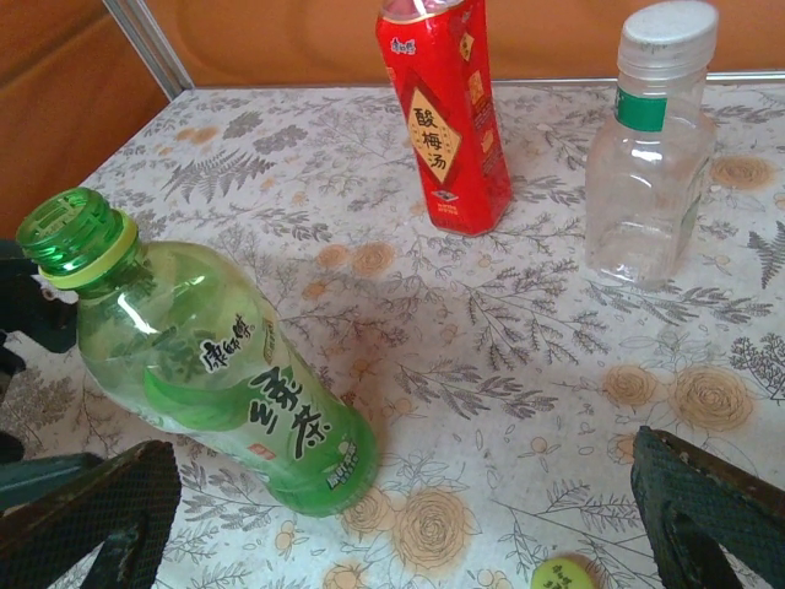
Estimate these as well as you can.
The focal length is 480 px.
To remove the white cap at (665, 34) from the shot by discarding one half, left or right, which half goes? right
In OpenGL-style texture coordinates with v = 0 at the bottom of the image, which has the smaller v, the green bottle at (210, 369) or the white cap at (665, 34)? the green bottle
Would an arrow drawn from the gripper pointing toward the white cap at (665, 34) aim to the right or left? right
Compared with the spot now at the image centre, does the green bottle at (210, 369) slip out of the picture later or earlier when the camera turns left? later
